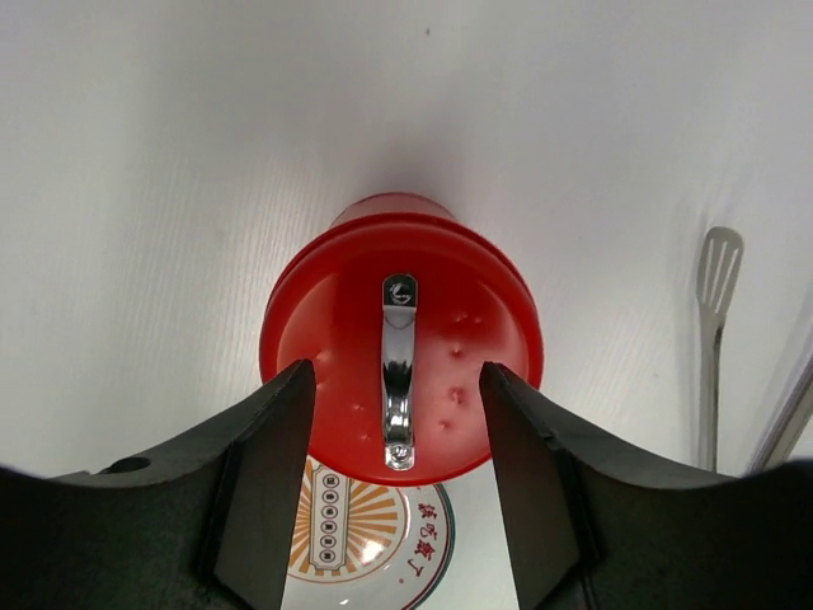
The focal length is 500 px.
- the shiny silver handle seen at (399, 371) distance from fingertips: 2 cm.
